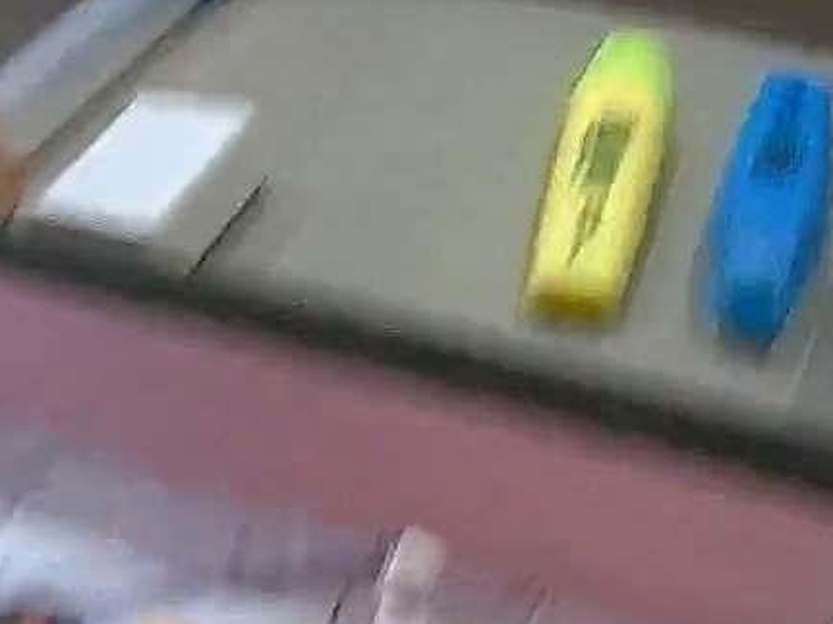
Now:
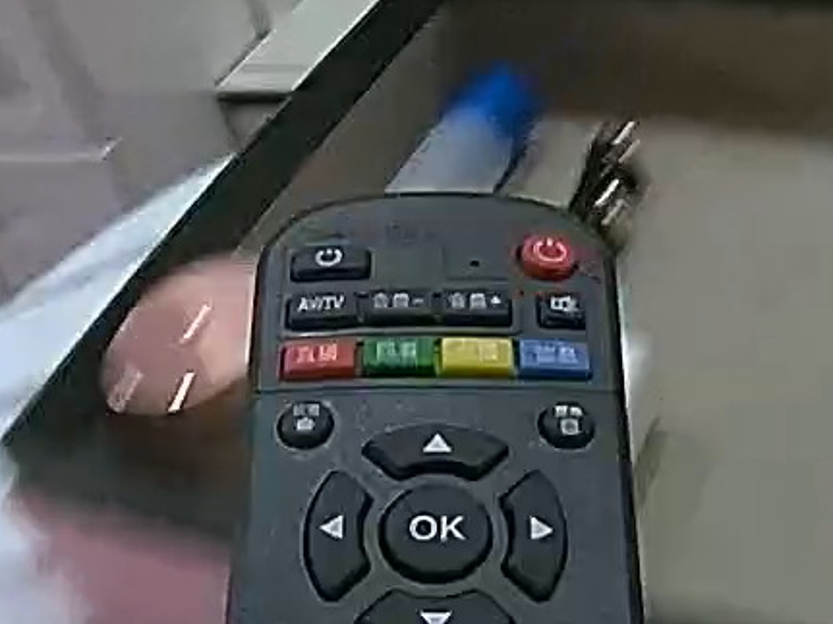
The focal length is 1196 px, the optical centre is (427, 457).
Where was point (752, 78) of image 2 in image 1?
out of view
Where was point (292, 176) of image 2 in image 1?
out of view
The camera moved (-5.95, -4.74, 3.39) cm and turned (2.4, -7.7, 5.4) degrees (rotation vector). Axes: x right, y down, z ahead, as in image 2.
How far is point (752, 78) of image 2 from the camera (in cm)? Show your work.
Match in image 1: out of view, so can't triangulate
Estimated depth ≈ 34.2 cm
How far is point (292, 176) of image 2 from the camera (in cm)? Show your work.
Match in image 1: out of view, so can't triangulate
Estimated depth ≈ 32.4 cm
